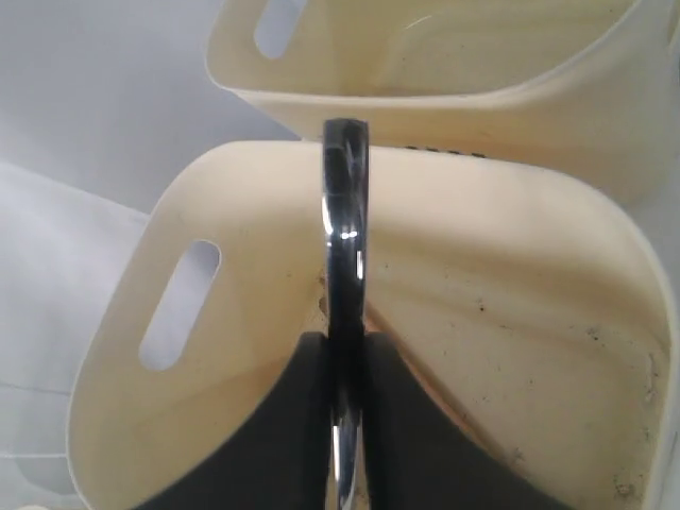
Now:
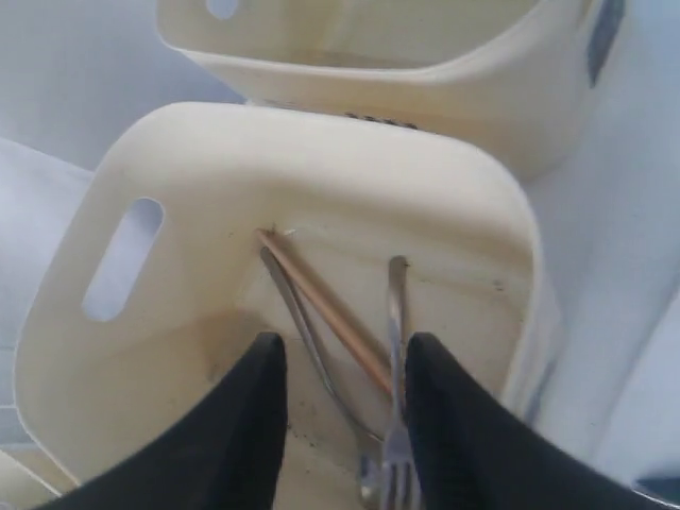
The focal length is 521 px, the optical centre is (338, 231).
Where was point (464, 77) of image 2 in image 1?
[542, 97]
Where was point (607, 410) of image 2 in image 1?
out of view
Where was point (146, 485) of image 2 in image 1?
on the gripper
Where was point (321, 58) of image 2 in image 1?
[377, 91]
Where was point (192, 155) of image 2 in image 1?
[247, 196]
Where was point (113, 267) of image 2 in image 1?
[169, 313]
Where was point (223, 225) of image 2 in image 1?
[280, 266]
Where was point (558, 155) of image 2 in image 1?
[650, 180]
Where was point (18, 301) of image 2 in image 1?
[83, 345]
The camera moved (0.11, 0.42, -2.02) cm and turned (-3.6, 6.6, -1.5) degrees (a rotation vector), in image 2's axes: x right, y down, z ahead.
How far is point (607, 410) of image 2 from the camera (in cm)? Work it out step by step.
Match in image 1: out of view, so can't triangulate
Depth ≈ 25.7 cm
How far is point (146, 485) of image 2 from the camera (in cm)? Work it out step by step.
Match in image 1: it moves with the camera, so can't triangulate
Depth ≈ 6.3 cm
